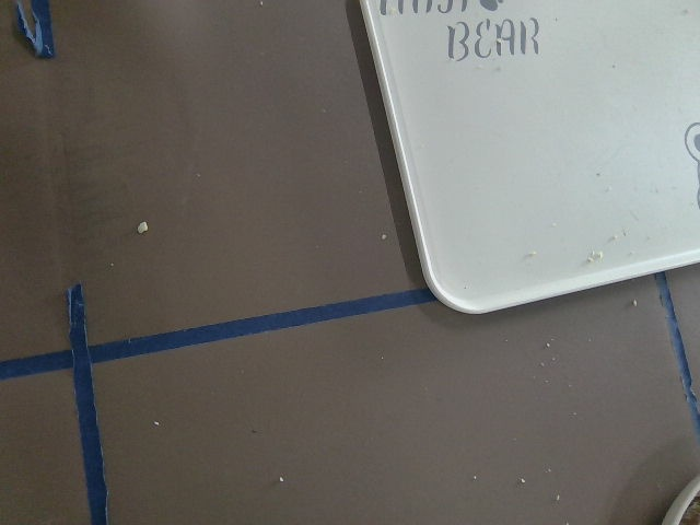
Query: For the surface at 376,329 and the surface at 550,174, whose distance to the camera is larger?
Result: My answer is the surface at 550,174.
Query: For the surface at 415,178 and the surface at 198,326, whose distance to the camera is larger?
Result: My answer is the surface at 415,178.
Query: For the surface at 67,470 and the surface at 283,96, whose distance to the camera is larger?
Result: My answer is the surface at 283,96.
